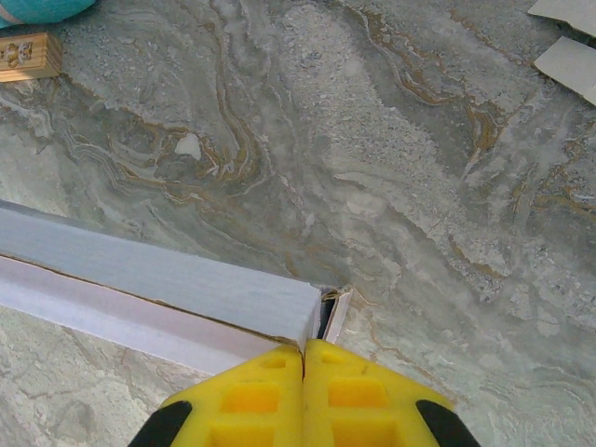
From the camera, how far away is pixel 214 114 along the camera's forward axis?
0.860 ft

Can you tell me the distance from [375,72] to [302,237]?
0.119 m

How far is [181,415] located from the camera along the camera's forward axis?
6.1 centimetres

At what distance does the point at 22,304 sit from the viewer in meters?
0.123

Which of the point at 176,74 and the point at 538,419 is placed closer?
the point at 538,419

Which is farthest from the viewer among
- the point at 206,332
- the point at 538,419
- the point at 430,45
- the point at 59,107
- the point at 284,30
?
the point at 59,107

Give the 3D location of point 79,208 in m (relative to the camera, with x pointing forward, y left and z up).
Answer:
(0.280, 0.171, 0.012)

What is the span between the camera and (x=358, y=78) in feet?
0.794

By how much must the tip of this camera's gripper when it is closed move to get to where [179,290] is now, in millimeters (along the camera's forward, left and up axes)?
(11, 35, 16)

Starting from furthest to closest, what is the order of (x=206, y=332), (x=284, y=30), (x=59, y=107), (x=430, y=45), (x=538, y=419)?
(x=59, y=107)
(x=284, y=30)
(x=430, y=45)
(x=538, y=419)
(x=206, y=332)

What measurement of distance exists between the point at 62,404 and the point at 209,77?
0.267 m

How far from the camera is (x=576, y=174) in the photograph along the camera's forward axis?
8.26 inches

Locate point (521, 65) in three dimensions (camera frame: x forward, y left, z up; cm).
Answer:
(22.1, -13.7, 9.7)

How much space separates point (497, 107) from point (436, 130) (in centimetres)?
3.9

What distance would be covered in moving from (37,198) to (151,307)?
25.5cm

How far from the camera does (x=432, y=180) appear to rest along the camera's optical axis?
0.227 meters

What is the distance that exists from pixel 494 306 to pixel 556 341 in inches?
1.47

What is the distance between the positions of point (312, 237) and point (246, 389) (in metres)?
0.171

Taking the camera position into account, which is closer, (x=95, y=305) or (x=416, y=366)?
(x=95, y=305)

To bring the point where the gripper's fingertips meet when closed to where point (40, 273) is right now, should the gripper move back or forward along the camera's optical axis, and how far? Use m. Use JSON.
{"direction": "forward", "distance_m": 0.021}

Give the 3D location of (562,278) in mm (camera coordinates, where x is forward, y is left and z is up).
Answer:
(207, -152, -32)

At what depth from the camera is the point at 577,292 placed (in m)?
0.205

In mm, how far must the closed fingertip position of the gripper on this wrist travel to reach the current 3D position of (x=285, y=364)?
15

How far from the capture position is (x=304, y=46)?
0.251 m

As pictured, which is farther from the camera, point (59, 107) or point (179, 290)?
point (59, 107)

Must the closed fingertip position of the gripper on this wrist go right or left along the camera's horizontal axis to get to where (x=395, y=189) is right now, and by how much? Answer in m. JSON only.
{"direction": "right", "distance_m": 0.060}

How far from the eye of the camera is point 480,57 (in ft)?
0.743
